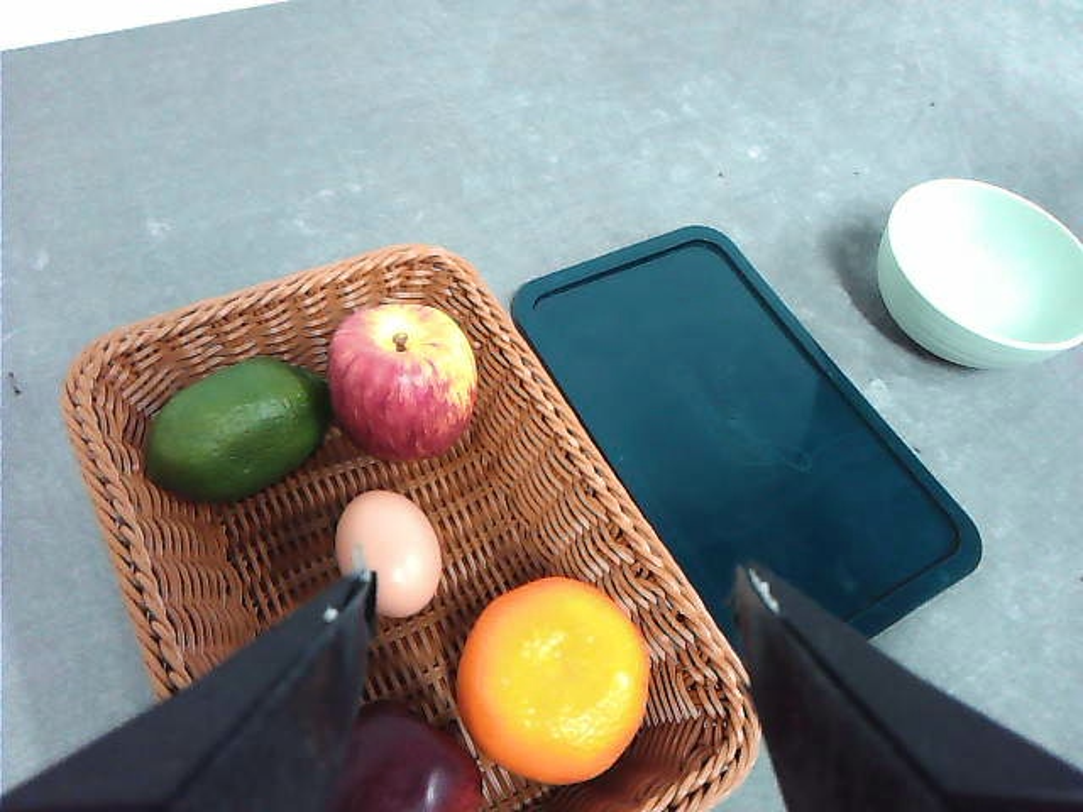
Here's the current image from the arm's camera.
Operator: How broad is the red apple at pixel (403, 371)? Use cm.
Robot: ~6.7 centimetres
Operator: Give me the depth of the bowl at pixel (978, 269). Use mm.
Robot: ~538 millimetres
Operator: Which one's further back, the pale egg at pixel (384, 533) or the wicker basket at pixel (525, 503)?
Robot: The wicker basket
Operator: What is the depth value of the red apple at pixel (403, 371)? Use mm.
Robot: ~345 millimetres
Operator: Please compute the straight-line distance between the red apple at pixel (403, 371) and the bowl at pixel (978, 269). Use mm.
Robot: ~417 millimetres
